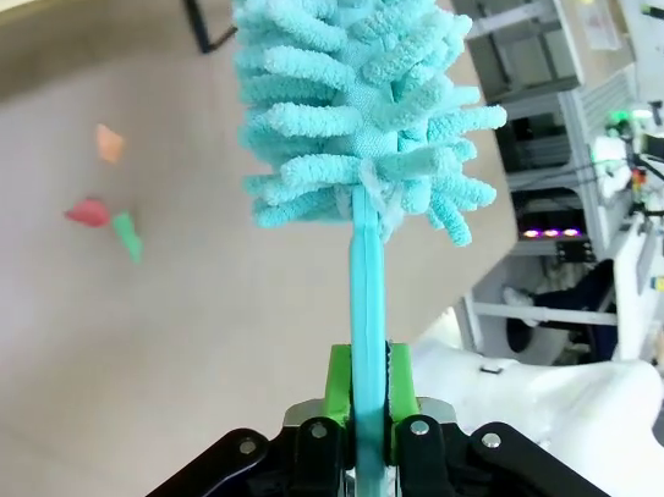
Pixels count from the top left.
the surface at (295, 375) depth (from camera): 41.0 cm.
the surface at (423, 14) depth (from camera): 10.4 cm.
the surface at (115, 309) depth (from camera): 30.7 cm.
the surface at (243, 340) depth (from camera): 37.6 cm.
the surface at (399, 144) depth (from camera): 11.5 cm.
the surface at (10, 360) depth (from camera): 25.3 cm.
